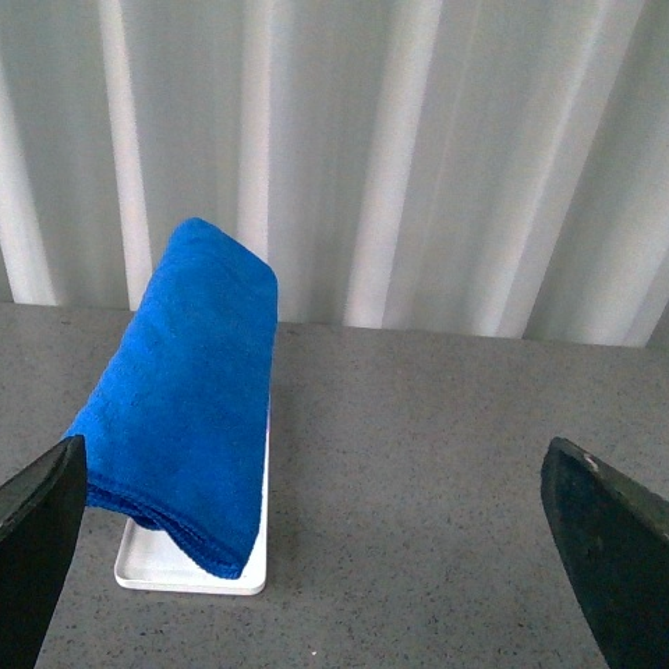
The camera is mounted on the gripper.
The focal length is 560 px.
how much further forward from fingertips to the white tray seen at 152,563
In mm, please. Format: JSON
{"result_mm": 190}

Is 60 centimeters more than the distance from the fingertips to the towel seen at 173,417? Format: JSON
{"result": true}

